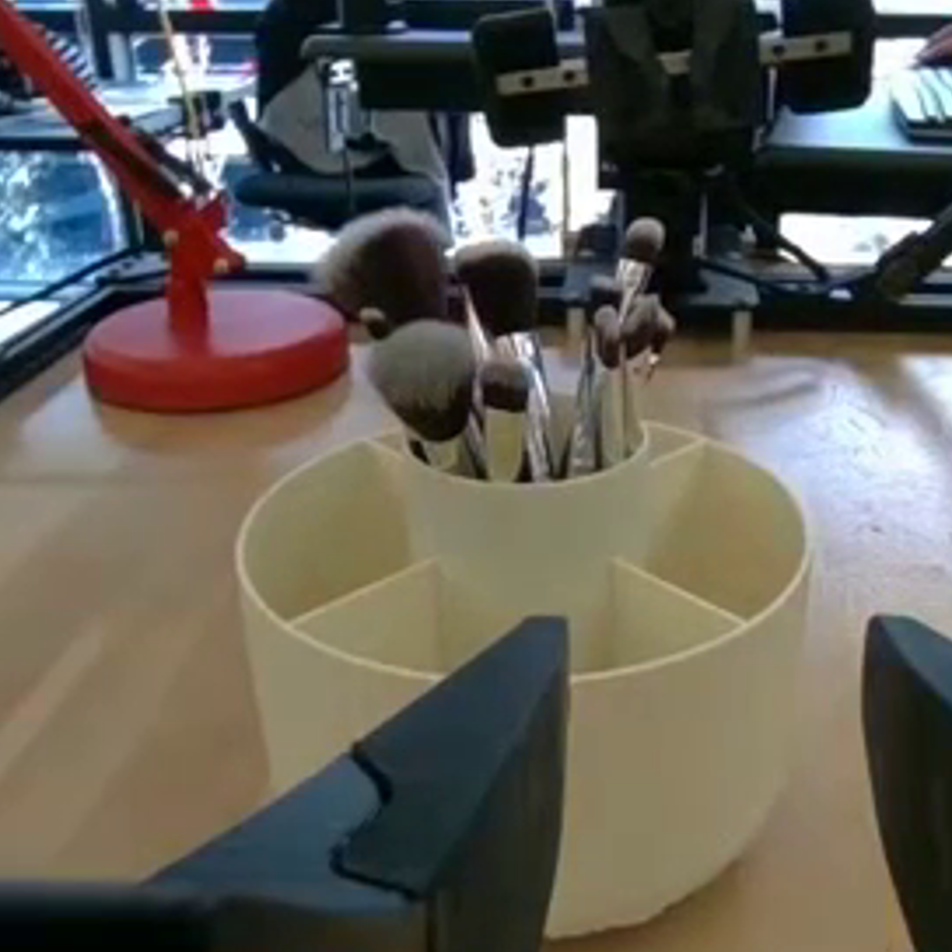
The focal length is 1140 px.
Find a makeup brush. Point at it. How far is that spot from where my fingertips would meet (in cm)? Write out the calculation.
Where the fingertips would meet: pixel (721, 663), depth ≈ 11.0 cm
Makeup brush: pixel (421, 362), depth ≈ 26.5 cm
Forward = object depth − fingertip depth = 26.5 − 11.0 = 15.5 cm
Right of the fingertips ≈ -5.5 cm
Down from the fingertips ≈ -4.3 cm
Distance = √(forward² + right² + down²) = √(15.5² + (-5.5)² + (-4.3)²) = 17.0 cm
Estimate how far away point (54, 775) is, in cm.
35.1
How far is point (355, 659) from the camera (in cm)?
25.4
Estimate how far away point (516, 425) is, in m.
0.29
